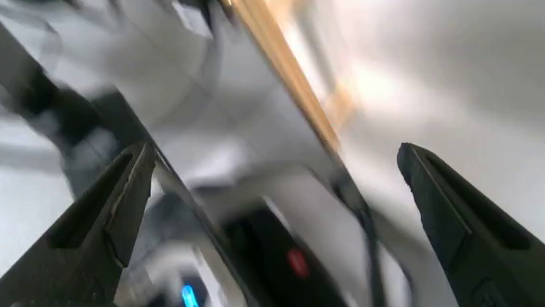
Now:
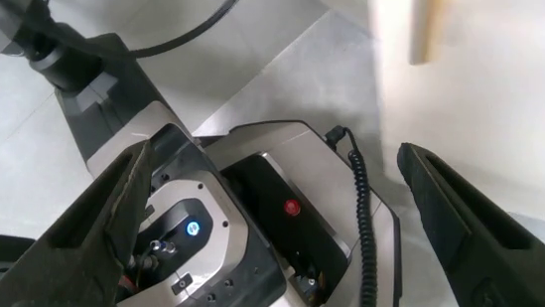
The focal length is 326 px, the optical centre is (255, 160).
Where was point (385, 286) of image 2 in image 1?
out of view
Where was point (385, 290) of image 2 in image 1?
out of view
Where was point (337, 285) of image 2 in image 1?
out of view
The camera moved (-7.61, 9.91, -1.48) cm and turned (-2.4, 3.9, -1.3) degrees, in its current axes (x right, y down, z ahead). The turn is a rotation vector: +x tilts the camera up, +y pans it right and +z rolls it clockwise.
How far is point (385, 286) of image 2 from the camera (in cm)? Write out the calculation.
Match in image 1: out of view, so can't triangulate
Estimated depth ≈ 61.5 cm
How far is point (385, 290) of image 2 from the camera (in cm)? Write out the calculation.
Match in image 1: out of view, so can't triangulate
Estimated depth ≈ 61.5 cm
